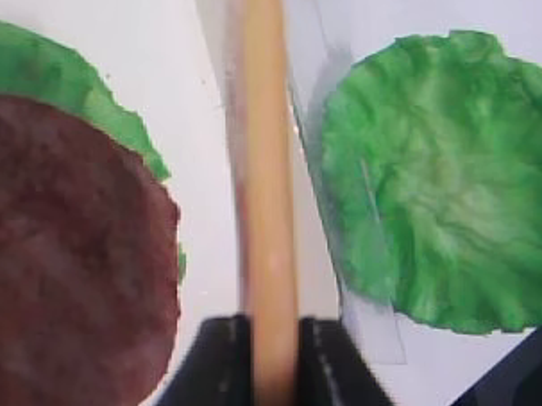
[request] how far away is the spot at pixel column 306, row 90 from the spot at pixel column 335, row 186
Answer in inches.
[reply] roughly 1.7 inches
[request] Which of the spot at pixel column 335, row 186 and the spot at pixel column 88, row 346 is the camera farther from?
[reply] the spot at pixel column 335, row 186
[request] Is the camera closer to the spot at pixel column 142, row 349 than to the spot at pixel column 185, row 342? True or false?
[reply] true
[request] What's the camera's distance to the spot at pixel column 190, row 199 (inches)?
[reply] roughly 11.5 inches
